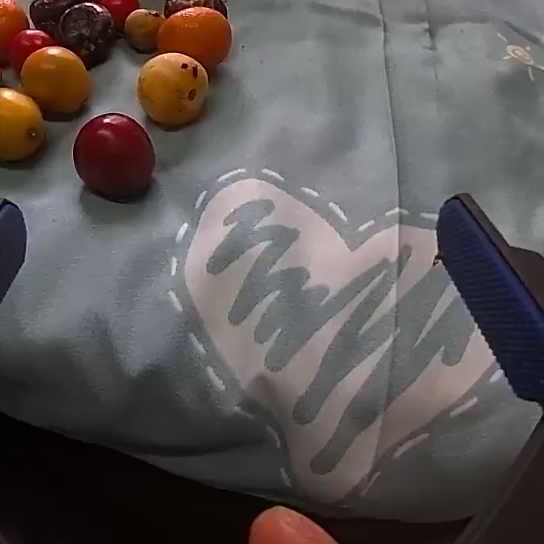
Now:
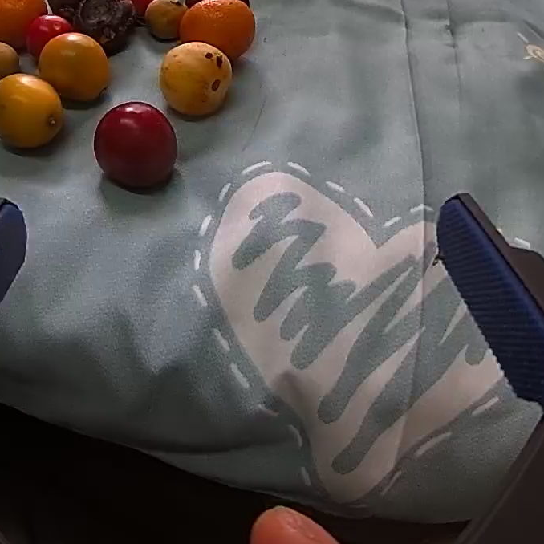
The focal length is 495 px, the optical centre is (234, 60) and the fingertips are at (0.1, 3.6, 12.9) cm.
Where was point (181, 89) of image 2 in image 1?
[158, 99]
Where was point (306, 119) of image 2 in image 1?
[283, 125]
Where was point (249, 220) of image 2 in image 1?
[224, 226]
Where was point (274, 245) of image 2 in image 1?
[248, 250]
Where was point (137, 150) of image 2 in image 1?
[115, 160]
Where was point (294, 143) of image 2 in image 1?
[269, 149]
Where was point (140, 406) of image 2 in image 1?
[123, 409]
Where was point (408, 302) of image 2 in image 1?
[382, 304]
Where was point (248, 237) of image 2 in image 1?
[222, 243]
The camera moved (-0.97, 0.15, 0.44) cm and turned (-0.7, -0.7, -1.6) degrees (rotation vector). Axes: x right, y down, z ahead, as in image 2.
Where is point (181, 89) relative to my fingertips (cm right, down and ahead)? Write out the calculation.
Match in image 1: (158, 99)
Lens distortion: small
Without the rotation = (158, 99) rotated by (0.7, 0.7, 1.6) degrees = (163, 91)
Disparity in x = 163 − 181 = -18 px
Pixels from centre = 163 − 234 = -71 px
Depth = (focal length × move right − pixels from centre × move ahead) / disparity = (495 × (-0.97) − (-71) × 0.44) / (-18) = (-480.15 − (-31.24)) / (-18) = -448.91 / (-18) = 24.9 cm
Right of the camera = (x − centre x) × depth / focal length = (181 − 234) × 24.9 / 495 = -2.7 cm
Down from the camera = (y − centre y) × depth / focal length = (89 − 60) × 24.9 / 495 = 1.5 cm
Offset = (right, down, depth) − fingertips = (-2.7, 1.5, 24.9) − (0.1, 3.6, 12.9) = (-2.8, -2.1, 12.0) cm
Between the fingers? no
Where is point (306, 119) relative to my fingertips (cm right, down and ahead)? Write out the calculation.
Match in image 1: (283, 125)
Lens distortion: small
Without the rotation = (283, 125) rotated by (0.7, 0.7, 1.6) degrees = (287, 120)
Disparity in x = 287 − 306 = -19 px
Pixels from centre = 287 − 234 = 53 px
Depth = (focal length × move right − pixels from centre × move ahead) / disparity = (495 × (-0.97) − 53 × 0.44) / (-19) = (-480.15 − 23.32) / (-19) = -503.47 / (-19) = 26.5 cm
Right of the camera = (x − centre x) × depth / focal length = (306 − 234) × 26.5 / 495 = 3.9 cm
Down from the camera = (y − centre y) × depth / focal length = (119 − 60) × 26.5 / 495 = 3.2 cm
Offset = (right, down, depth) − fingertips = (3.9, 3.2, 26.5) − (0.1, 3.6, 12.9) = (3.8, -0.4, 13.6) cm
Between the fingers? no
